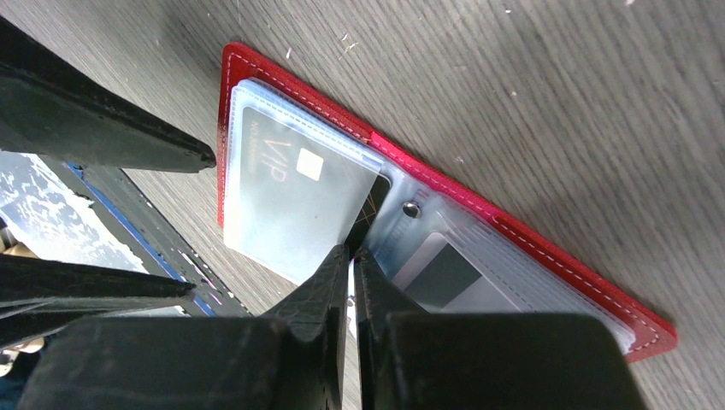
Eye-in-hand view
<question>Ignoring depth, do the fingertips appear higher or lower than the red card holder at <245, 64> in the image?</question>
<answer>In the image, the fingertips appear lower than the red card holder at <245, 64>.</answer>
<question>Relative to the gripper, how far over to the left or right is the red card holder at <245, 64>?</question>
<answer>3.4 centimetres left or so.</answer>
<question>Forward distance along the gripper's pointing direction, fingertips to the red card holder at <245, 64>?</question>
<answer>About 3.3 centimetres along the axis.</answer>
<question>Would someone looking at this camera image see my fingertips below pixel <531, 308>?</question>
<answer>No.</answer>
